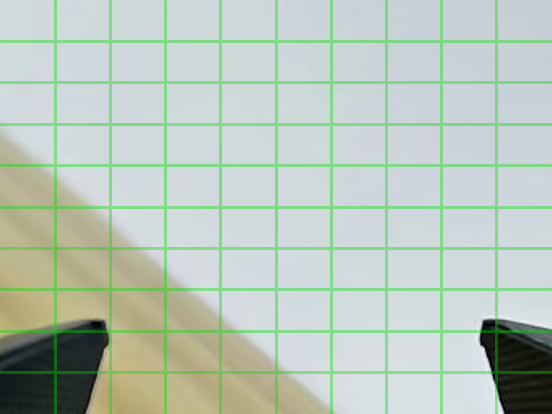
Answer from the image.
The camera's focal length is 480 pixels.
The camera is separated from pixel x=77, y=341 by 8.4 centimetres.
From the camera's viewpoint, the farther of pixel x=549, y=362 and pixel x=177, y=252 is pixel x=177, y=252.
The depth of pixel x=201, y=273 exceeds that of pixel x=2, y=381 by 58.8 centimetres.
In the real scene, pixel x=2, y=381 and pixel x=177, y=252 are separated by 60.1 centimetres, point to point.
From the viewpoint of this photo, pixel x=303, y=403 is 57.9 centimetres away.
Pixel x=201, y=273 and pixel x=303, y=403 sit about 22.0 centimetres from each other.
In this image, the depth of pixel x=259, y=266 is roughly 63.8 centimetres.
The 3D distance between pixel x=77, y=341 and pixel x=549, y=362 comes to 7.8 centimetres.
